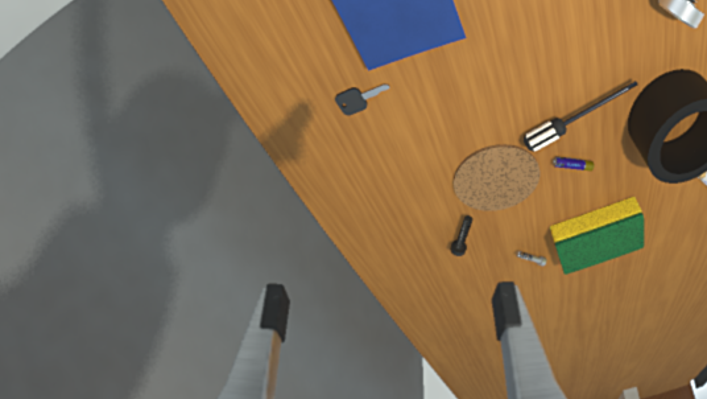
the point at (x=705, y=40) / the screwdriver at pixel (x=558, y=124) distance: 16.8 cm
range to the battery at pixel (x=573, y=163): 36.9 cm
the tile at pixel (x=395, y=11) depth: 27.9 cm
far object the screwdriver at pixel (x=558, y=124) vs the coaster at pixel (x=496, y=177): the coaster
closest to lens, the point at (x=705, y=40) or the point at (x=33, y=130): the point at (x=705, y=40)
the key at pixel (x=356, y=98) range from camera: 34.3 cm
